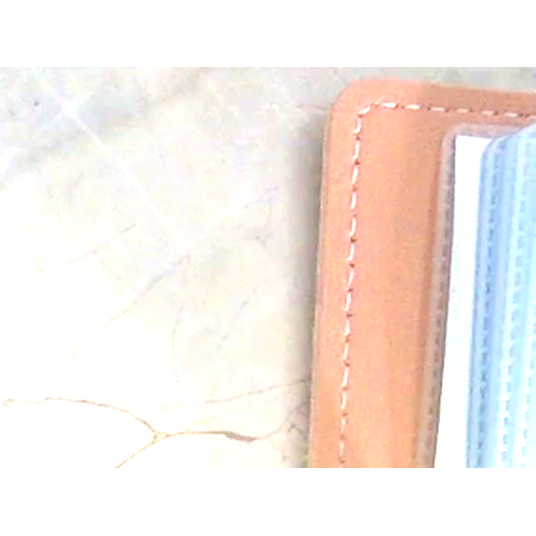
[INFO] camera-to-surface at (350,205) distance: 9.1 cm
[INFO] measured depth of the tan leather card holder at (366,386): 8.9 cm
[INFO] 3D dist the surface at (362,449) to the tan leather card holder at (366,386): 0.8 cm
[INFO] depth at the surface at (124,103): 8.8 cm
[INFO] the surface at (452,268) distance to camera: 8.8 cm
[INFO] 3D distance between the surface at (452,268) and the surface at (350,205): 1.5 cm
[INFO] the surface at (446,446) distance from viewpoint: 8.8 cm
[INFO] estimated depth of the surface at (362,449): 8.9 cm
